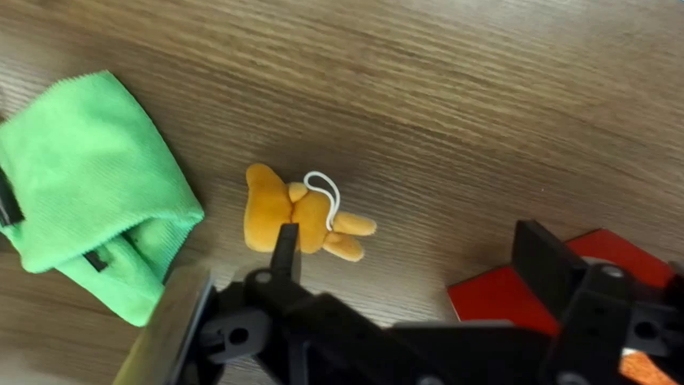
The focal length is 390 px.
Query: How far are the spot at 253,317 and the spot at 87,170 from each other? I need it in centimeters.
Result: 17.3
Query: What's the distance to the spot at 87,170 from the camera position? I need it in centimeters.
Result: 22.5
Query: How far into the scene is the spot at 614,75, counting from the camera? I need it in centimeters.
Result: 23.6
